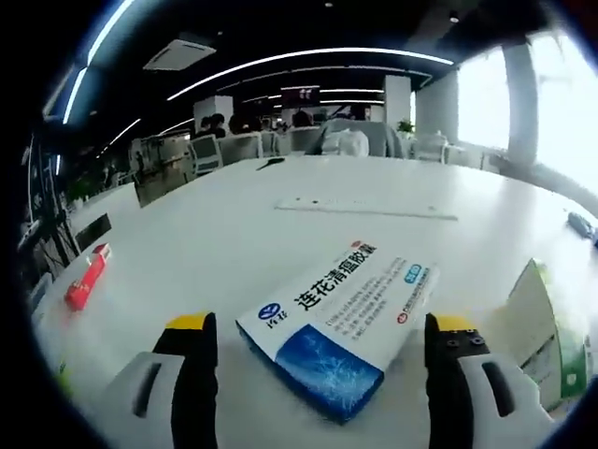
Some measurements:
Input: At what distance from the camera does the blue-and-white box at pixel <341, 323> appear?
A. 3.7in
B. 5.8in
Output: A
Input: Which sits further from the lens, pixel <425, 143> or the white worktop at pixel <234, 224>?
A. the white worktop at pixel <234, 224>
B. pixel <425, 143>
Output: B
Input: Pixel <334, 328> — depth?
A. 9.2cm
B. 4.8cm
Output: A
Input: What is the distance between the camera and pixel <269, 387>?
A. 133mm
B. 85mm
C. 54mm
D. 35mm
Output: B
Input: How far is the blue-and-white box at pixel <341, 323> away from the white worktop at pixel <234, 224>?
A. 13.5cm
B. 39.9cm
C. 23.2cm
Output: C
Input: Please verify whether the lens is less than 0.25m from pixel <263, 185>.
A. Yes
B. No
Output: B
